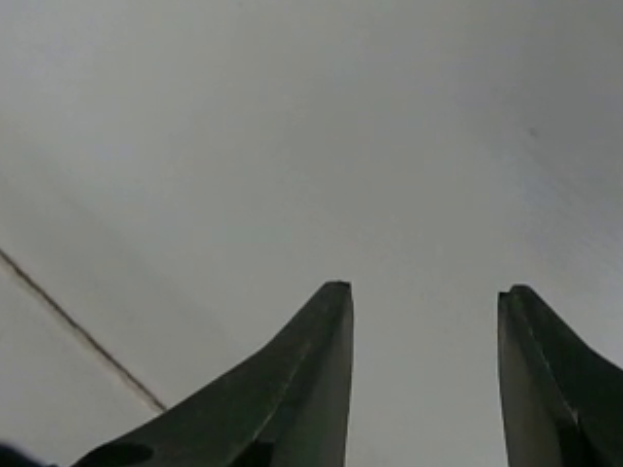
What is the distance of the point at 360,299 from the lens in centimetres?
32.4

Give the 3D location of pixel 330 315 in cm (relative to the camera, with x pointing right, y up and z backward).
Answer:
(0.3, -1.3, -12.8)

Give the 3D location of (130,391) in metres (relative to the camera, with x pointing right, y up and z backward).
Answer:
(-0.086, -0.076, -0.414)

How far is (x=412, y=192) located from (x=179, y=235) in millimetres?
115

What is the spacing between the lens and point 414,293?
31.0 centimetres

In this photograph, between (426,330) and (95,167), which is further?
(95,167)

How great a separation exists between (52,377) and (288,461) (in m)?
0.38

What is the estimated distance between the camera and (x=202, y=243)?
35.6cm

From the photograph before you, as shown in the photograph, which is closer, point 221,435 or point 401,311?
point 221,435

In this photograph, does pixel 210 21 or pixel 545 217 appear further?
pixel 210 21

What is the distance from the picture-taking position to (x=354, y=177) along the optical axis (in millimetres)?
303

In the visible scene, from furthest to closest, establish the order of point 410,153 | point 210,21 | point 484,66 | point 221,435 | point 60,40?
point 60,40 → point 210,21 → point 410,153 → point 484,66 → point 221,435

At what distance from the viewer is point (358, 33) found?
0.916 feet

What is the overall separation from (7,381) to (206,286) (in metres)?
0.16

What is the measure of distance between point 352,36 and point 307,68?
23 millimetres

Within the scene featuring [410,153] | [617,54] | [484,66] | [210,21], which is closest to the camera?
[617,54]

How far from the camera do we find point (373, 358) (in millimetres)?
332

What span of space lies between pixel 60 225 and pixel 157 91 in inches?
3.81

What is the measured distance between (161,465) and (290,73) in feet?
0.79

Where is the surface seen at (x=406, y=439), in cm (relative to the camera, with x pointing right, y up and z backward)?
(4.0, -8.5, -34.0)

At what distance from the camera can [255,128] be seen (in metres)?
0.32

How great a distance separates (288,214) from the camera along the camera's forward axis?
326mm

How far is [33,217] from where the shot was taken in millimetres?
405
